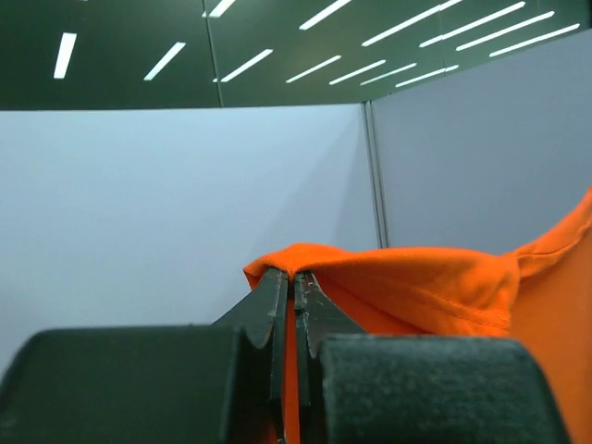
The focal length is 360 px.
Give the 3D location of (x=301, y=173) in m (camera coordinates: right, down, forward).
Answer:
(0.011, -0.150, 1.045)

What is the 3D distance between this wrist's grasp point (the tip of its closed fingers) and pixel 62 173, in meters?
0.722

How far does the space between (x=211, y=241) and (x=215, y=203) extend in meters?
0.096

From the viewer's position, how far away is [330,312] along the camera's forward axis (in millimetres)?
92

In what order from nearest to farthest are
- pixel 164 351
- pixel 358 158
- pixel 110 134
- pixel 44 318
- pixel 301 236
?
pixel 164 351 → pixel 44 318 → pixel 110 134 → pixel 301 236 → pixel 358 158

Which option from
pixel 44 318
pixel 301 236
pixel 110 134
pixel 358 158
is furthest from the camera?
pixel 358 158

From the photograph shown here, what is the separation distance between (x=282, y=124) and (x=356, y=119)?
0.984 ft

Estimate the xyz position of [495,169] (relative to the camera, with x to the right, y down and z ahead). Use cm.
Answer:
(50.6, -14.2, 91.5)

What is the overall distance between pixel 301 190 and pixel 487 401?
102.2cm

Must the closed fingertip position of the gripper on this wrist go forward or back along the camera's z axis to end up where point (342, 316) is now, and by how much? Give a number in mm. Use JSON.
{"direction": "back", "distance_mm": 61}

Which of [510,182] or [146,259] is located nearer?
[146,259]

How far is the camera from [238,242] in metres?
0.927

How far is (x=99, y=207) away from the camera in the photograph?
0.736m

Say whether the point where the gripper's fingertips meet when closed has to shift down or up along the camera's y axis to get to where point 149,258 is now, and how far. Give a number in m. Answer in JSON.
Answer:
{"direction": "down", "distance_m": 0.054}

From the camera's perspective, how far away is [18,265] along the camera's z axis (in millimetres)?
657

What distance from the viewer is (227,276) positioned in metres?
0.911

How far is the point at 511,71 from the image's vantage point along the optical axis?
848mm

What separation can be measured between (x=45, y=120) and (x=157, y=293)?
411mm

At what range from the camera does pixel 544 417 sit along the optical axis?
0.095 ft

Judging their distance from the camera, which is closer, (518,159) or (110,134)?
(110,134)

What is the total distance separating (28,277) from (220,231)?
398mm

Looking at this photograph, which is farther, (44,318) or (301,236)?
(301,236)

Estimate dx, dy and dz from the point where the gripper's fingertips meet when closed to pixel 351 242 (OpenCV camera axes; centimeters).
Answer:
(17.5, 3.7, 101.8)

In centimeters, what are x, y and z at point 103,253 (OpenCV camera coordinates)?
(-40.2, 5.9, 74.2)

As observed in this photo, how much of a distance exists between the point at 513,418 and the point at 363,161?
1212 millimetres

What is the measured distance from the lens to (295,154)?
1.032 meters

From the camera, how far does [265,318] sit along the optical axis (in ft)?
0.289
